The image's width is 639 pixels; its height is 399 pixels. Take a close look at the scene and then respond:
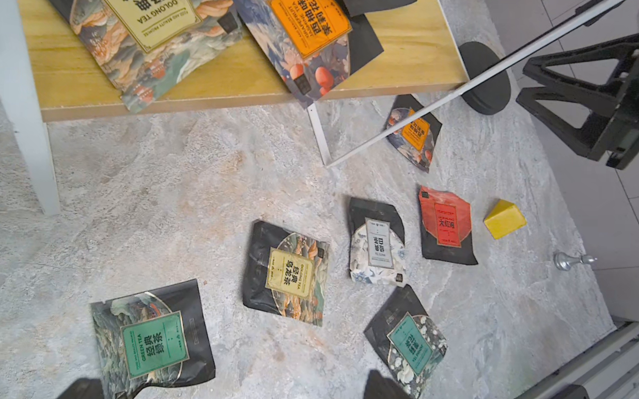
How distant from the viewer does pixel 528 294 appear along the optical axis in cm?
53.1

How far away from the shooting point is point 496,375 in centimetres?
46.0

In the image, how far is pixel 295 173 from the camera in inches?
14.55

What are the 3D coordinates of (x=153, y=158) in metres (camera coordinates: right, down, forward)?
(-0.149, -0.034, 0.286)

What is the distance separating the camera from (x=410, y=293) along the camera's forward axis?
0.409 m

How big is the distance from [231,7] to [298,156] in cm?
21.5

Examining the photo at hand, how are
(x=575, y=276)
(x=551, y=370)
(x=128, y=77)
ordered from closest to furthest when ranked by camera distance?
(x=128, y=77)
(x=551, y=370)
(x=575, y=276)

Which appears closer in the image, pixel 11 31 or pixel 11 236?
pixel 11 31

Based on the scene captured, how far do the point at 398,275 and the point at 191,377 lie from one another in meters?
0.239

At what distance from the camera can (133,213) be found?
266 millimetres

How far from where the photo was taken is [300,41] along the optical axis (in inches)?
7.39

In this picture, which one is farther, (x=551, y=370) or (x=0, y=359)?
(x=551, y=370)

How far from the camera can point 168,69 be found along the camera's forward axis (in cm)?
14.4

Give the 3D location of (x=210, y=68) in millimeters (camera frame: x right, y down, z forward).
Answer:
(-54, -60, 160)

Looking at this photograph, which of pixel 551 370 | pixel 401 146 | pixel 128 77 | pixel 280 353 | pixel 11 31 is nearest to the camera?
pixel 11 31

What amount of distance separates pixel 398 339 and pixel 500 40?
0.573 meters

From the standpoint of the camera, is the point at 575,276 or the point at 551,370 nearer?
the point at 551,370

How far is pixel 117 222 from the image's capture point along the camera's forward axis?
257 mm

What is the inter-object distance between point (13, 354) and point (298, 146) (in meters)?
0.301

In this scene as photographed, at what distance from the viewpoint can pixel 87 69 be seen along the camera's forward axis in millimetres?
127

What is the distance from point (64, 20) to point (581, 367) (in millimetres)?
658

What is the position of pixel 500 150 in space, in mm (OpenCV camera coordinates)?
(253, -67, 584)

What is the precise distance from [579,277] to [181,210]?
58.7 cm
